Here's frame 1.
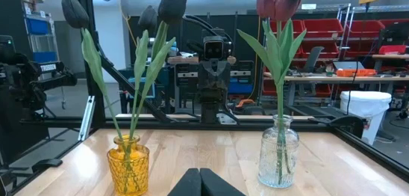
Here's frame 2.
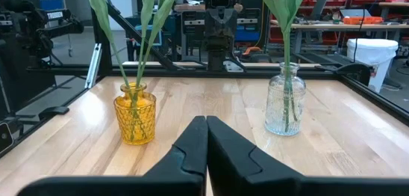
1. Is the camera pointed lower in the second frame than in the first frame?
yes
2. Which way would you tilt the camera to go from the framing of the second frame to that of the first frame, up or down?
up
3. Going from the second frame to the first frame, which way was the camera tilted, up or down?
up
